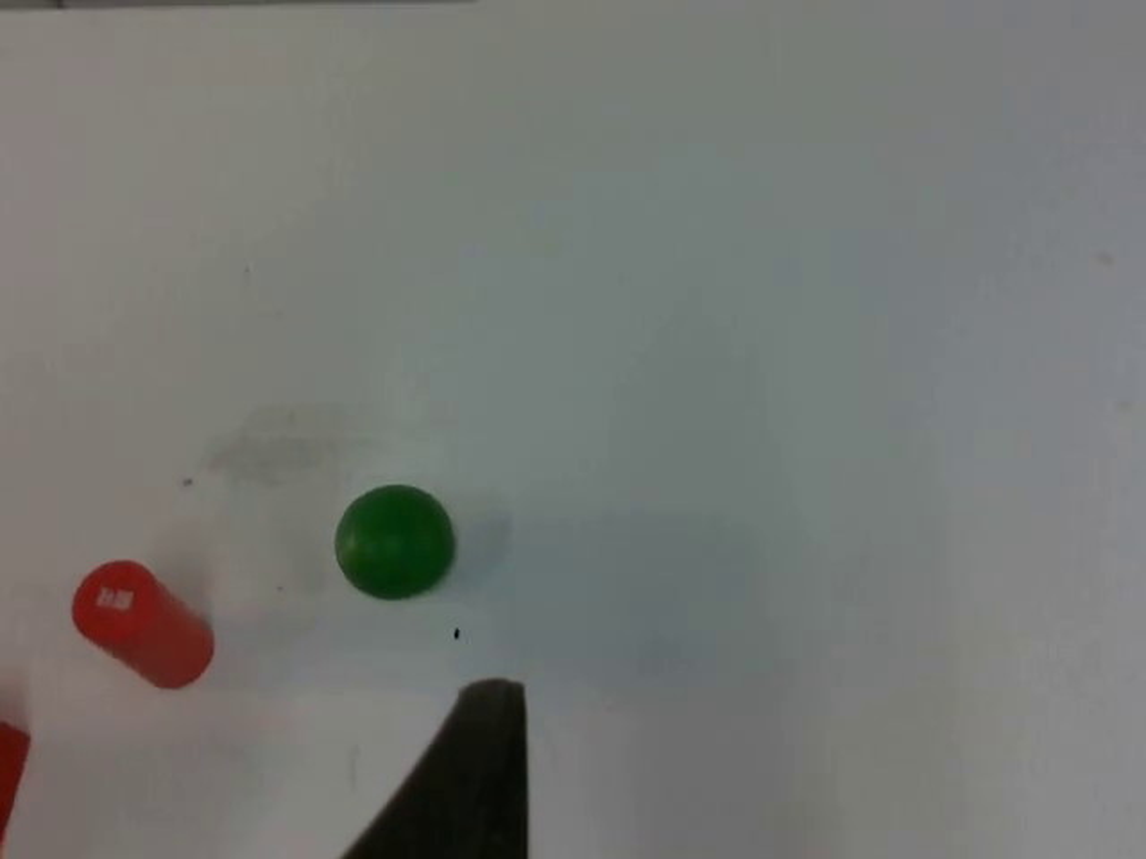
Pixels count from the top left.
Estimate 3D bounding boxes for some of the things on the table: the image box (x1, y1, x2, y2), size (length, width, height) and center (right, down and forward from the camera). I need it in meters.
red cylinder: [72, 560, 213, 689], [0.029, 0.027, 0.059], [-0.147, 0.072, 0.382] m
green ball: [335, 485, 455, 600], [0.040, 0.037, 0.038], [-0.065, 0.047, 0.408] m

